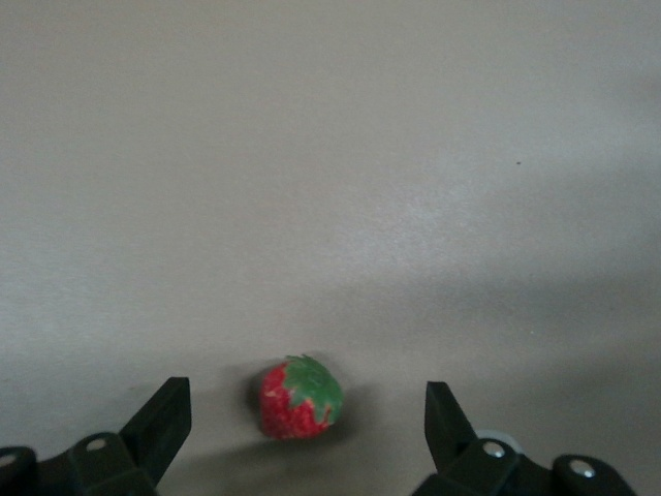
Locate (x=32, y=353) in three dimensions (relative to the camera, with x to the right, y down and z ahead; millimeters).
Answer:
(-123, 41, 162)

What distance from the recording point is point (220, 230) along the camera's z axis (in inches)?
7.13

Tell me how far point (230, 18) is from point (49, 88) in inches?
3.53

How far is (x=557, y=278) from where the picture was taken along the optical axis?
206mm

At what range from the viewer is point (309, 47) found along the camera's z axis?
0.661ft

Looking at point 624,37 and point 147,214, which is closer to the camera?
point 147,214

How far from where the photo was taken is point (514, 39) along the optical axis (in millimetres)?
223

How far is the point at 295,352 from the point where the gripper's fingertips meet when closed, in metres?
0.02

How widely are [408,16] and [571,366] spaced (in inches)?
7.92

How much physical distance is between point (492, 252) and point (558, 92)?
0.337ft

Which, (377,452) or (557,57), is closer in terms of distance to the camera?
(377,452)

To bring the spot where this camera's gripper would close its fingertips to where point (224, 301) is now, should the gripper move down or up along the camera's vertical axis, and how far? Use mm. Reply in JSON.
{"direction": "up", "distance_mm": 41}

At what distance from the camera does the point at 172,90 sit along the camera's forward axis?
7.35 inches

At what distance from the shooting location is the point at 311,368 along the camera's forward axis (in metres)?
0.16

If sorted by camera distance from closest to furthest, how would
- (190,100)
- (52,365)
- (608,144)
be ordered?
(52,365) < (190,100) < (608,144)

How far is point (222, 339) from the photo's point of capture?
0.573ft

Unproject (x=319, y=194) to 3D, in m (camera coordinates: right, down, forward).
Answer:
(-0.007, -0.027, 0.191)

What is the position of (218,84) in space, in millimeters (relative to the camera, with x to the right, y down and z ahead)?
(-55, -81, 191)

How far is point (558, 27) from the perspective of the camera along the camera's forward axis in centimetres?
22.9

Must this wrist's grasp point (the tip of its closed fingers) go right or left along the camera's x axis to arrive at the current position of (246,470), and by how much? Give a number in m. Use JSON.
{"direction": "left", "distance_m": 0.027}

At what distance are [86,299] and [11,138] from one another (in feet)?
0.25

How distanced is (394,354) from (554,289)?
92 millimetres

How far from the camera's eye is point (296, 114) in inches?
7.69

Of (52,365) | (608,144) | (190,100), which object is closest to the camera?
(52,365)

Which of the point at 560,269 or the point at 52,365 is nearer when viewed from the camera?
the point at 52,365

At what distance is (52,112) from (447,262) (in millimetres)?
194

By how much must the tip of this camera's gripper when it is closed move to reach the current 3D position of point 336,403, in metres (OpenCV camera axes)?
(0.011, -0.003, -0.009)
